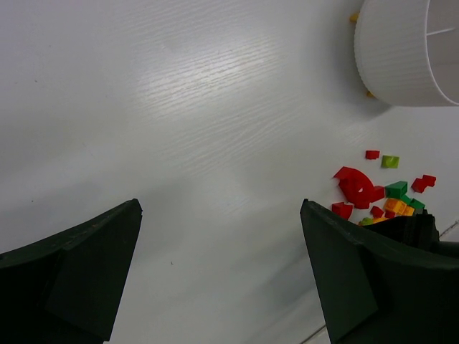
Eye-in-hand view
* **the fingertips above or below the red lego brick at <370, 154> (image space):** below
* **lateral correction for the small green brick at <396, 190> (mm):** 231 right
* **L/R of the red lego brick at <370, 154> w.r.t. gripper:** right
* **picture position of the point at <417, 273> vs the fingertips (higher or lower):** lower
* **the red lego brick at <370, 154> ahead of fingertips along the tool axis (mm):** 165
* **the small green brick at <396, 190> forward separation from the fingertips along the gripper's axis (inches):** 6
